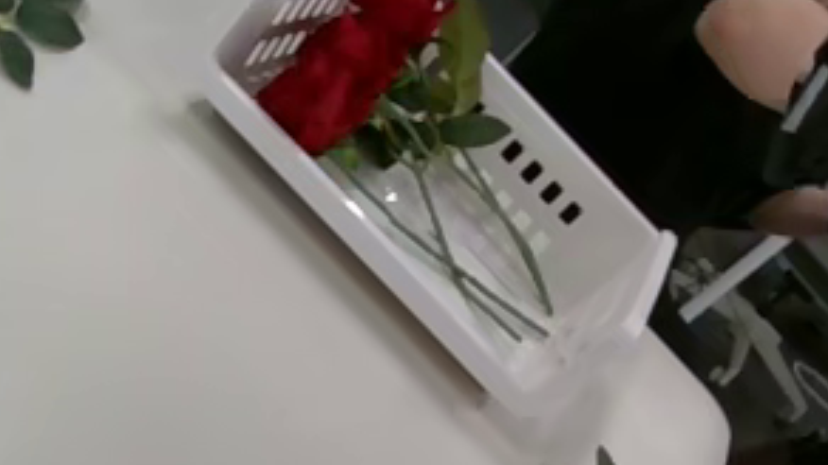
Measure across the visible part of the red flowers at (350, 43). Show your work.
Actual size: about 6.9 cm
Edges: (326, 21), (393, 82)
Size in pixels = sqrt((393 - 326)^2 + (82 - 21)^2) = 91 px
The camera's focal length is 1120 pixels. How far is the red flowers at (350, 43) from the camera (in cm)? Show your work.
Depth = focal length * actual size / size in pixels = 1120 * 6.9 / 91 = 84.9 cm
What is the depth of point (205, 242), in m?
0.696
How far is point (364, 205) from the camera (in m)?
0.864
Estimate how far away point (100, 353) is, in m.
0.569
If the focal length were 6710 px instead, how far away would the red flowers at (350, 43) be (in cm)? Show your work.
Depth = focal length * actual size / size in pixels = 6710 * 6.9 / 91 = 508.8 cm
